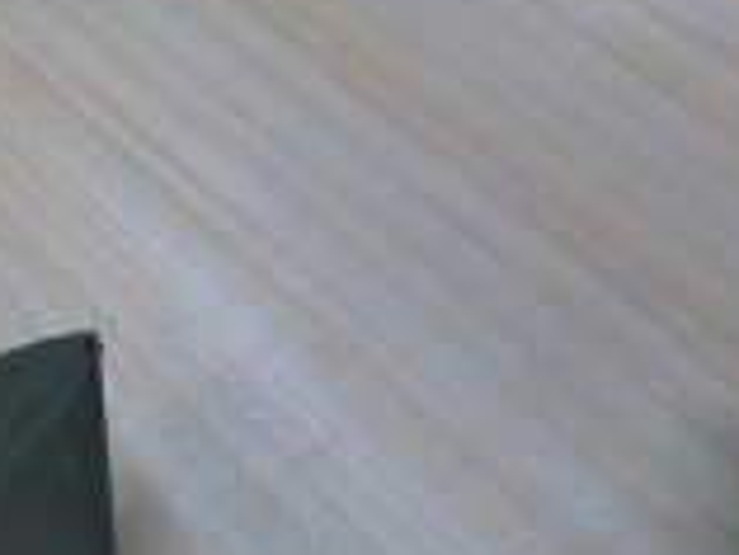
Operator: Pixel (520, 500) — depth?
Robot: 10.6 cm.
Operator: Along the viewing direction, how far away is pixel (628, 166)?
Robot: 13.0 cm.
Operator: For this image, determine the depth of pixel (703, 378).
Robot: 11.4 cm.
